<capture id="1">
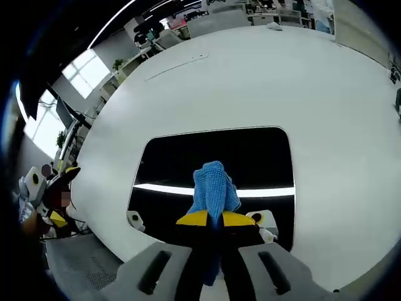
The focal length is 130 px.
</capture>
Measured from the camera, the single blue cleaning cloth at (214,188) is 10.6 cm away.
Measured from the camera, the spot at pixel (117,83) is 324.4 cm away.
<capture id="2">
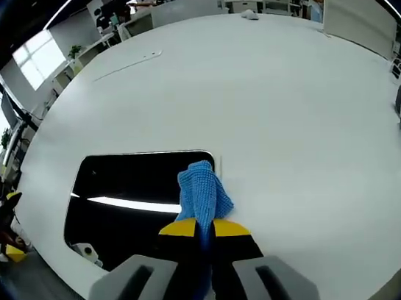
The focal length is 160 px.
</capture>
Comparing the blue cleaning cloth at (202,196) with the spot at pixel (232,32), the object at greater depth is the spot at pixel (232,32).
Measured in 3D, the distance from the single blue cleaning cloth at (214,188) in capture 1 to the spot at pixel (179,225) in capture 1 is 4.3 cm.
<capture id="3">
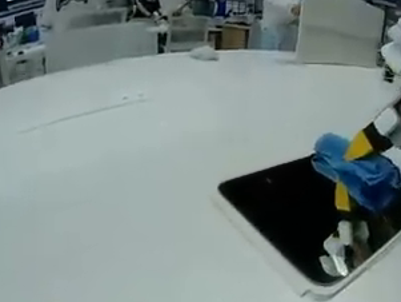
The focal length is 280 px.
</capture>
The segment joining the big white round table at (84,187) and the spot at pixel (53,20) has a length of 226.6 cm.
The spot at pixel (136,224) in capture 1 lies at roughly 14.9 cm from the camera.
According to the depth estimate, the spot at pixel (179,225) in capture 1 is 7.6 cm from the camera.
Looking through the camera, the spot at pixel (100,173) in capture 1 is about 25.6 cm away.
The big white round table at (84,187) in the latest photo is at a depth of 32.2 cm.
